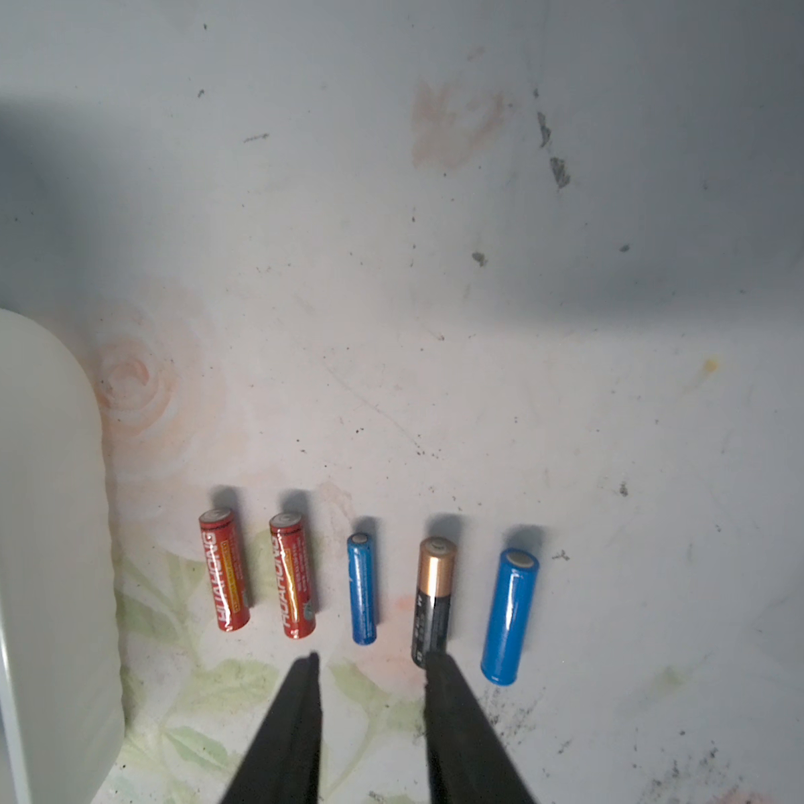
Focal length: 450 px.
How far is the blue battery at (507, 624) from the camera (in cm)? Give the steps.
Actual size ≈ 5.1 cm
Opposite edges: (497, 684), (521, 550)
Size in pixels = sqrt((521 - 497)^2 + (684 - 550)^2) = 136 px
Depth = focal length * actual size / size in pixels = 450 * 5.1 / 136 = 16.9 cm
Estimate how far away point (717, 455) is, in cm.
15.3
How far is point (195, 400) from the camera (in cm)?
18.1
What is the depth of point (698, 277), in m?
0.141
